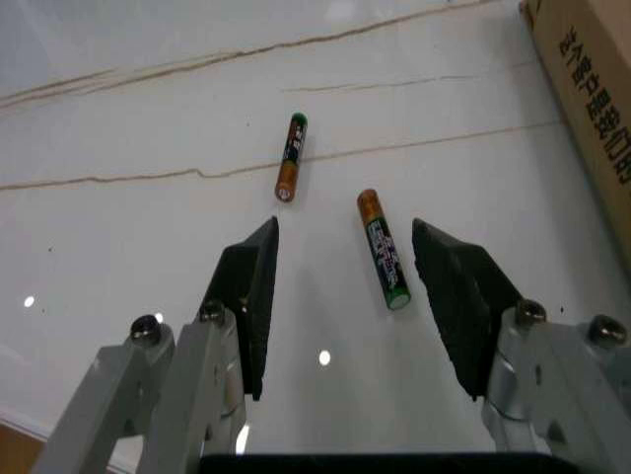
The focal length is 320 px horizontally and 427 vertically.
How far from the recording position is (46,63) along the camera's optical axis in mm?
280

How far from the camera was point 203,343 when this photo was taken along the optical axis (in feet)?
0.23

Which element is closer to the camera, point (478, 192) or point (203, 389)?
point (203, 389)

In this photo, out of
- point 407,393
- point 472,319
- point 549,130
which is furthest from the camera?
point 549,130

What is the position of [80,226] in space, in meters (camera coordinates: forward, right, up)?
(0.179, -0.132, 0.005)

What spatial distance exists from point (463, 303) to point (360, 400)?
46mm

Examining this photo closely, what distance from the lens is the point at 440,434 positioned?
0.11m

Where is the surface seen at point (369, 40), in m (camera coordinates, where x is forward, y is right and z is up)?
(0.221, 0.040, 0.103)

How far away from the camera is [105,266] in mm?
163

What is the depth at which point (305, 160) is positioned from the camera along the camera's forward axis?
17.6cm

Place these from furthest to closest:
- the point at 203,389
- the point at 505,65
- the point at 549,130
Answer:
the point at 505,65
the point at 549,130
the point at 203,389

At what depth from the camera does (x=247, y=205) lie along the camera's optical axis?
167 mm

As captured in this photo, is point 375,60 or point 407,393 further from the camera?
point 375,60

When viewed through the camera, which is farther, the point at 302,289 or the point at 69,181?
the point at 69,181

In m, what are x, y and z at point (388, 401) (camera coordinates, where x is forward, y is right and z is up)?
(0.113, 0.027, -0.043)

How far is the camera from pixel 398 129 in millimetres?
177

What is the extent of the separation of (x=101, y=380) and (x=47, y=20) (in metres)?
0.39

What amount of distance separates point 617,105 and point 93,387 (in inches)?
7.18

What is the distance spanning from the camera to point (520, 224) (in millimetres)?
138

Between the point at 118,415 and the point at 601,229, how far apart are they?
0.18 metres

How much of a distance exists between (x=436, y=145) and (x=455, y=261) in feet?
0.28

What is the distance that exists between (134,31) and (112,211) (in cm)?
17.2

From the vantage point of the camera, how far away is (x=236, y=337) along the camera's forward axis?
0.08 meters
